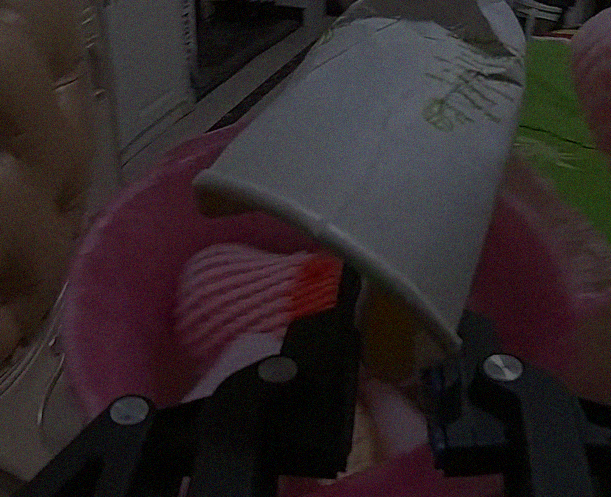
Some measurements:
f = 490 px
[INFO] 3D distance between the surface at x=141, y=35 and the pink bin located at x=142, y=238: 160 cm.
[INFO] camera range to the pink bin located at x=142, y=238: 26 cm.
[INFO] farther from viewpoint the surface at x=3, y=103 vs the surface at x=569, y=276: The surface at x=3, y=103.
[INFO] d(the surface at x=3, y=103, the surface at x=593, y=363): 44 cm.
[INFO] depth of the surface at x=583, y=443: 6 cm.
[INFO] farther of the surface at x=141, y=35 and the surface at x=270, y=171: The surface at x=141, y=35.
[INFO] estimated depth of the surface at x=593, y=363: 16 cm.
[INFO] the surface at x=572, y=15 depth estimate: 215 cm.
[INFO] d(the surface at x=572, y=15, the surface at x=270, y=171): 282 cm.
